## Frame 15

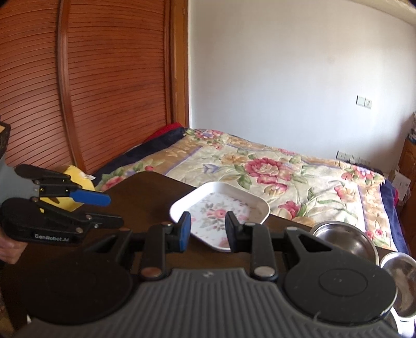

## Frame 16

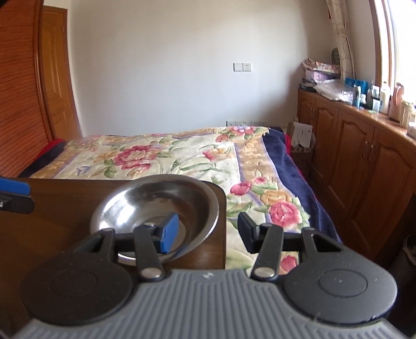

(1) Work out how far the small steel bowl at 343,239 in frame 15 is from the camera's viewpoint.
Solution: 24.3 centimetres.
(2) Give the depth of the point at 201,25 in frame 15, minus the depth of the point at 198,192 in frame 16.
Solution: 156.1 centimetres.
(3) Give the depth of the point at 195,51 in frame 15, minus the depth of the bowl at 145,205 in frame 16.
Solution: 174.0 centimetres.
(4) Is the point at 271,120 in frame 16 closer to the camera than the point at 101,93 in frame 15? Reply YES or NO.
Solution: NO.
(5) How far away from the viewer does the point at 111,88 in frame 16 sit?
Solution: 178.7 centimetres.
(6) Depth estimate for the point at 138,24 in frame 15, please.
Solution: 80.2 centimetres.
